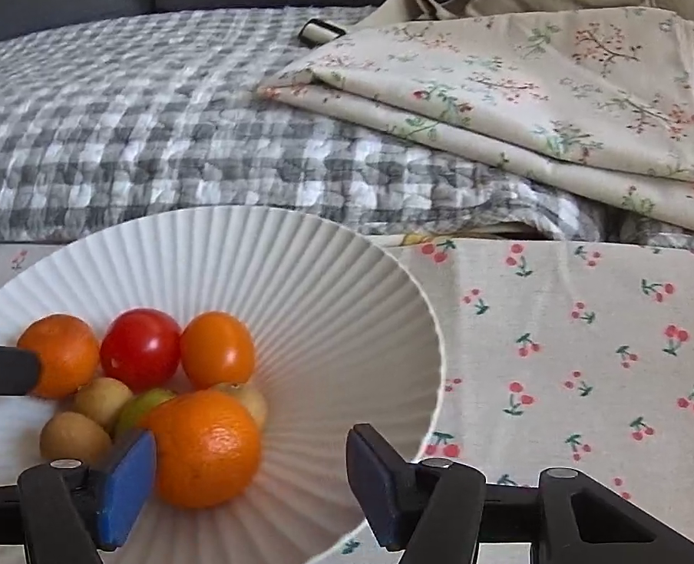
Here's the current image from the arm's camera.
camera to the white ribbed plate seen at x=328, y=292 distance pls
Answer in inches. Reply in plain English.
The camera is 9.9 in from the white ribbed plate seen at x=328, y=292.
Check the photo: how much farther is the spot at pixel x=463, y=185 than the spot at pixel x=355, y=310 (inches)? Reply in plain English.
Close to 3.1 in.
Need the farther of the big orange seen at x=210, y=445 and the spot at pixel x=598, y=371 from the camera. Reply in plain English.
The spot at pixel x=598, y=371, it's more distant.
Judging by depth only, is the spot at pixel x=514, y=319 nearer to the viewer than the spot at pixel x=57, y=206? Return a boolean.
true
